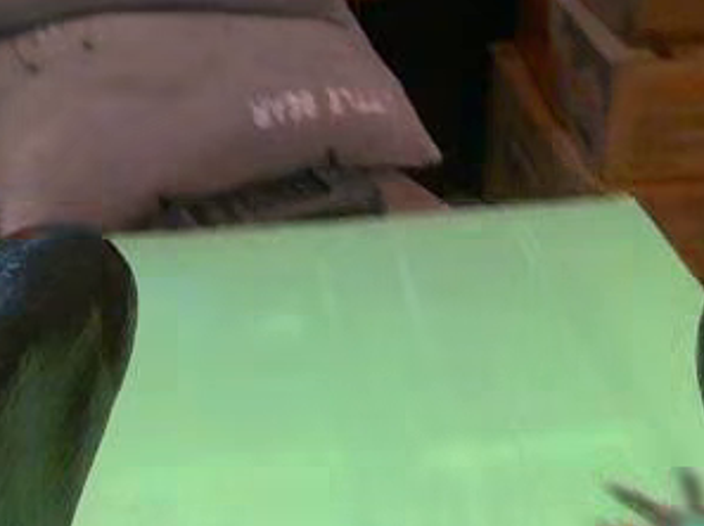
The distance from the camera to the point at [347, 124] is 87.3 cm.
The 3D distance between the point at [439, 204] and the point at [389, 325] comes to 38.5 cm.
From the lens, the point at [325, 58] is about 89.3 cm away.
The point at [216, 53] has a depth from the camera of 86.1 cm.
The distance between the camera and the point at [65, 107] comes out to 81.7 cm.
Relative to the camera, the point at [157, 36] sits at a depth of 85.4 cm.
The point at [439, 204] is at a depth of 88.2 cm.
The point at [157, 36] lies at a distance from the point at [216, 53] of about 5.5 cm.
